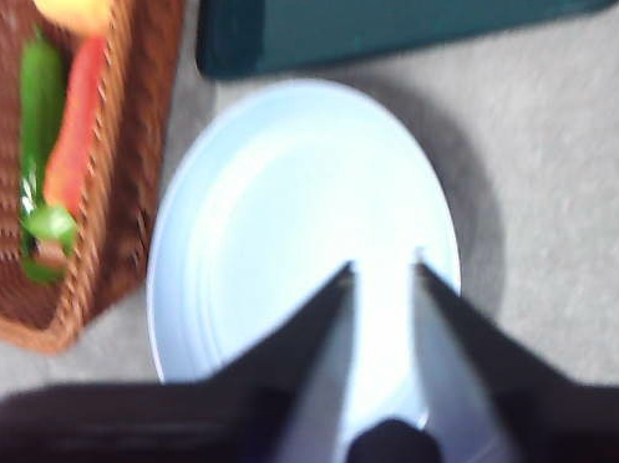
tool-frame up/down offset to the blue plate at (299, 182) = Down 5.0cm
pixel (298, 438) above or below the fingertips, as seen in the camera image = Below
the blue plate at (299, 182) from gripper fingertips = 19.8cm
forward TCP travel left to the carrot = 24.2cm
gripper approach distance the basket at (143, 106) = 22.3cm
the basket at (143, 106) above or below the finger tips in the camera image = Above
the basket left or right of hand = Left
